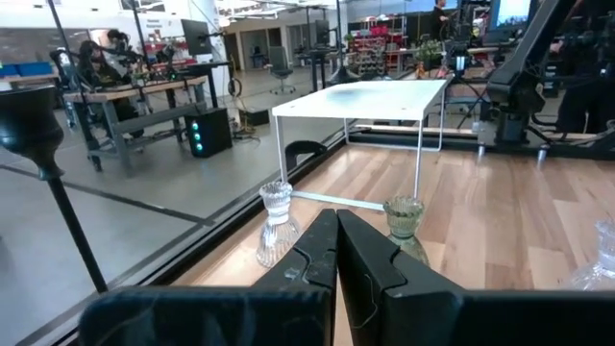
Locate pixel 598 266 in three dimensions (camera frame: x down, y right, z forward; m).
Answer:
(0.076, 0.245, 0.262)

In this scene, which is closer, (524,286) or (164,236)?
(524,286)

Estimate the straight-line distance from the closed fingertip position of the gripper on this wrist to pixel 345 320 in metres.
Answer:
0.221

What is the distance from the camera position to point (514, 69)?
1.994 feet

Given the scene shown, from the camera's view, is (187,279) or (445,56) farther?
(445,56)

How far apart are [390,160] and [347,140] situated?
0.164 metres

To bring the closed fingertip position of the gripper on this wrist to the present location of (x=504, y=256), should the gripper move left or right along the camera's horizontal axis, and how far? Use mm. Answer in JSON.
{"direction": "right", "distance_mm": 220}

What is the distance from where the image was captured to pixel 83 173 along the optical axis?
3.310 meters

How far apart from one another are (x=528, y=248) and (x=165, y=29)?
4782 millimetres

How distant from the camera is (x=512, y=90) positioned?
60.4 centimetres

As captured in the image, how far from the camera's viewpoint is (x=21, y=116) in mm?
154

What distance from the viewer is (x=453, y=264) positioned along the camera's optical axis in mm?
356

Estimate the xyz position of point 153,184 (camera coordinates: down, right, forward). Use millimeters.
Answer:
(71, -1498, 2973)

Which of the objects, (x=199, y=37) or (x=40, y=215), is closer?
(x=40, y=215)

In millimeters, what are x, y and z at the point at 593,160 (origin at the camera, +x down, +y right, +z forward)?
(-30, 541, 587)

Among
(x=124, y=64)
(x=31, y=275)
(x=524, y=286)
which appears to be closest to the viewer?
(x=524, y=286)

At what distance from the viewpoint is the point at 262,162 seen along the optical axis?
11.004ft

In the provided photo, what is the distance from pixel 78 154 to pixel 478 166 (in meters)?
4.714

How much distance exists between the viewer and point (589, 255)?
13.84 inches

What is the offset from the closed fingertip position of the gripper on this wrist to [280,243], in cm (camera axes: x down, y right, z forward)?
(6.2, -4.6, 27.0)

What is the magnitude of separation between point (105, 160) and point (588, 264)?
4309 mm

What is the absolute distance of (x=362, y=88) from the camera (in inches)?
24.74

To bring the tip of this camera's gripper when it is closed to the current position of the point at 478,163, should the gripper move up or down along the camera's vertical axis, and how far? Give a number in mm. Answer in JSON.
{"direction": "up", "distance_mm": 45}

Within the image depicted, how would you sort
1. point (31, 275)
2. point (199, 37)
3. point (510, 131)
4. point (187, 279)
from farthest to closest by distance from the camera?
1. point (199, 37)
2. point (31, 275)
3. point (510, 131)
4. point (187, 279)

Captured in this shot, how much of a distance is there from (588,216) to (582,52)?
5.622ft

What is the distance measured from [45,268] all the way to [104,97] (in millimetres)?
1768

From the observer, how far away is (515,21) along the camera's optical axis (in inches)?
85.69
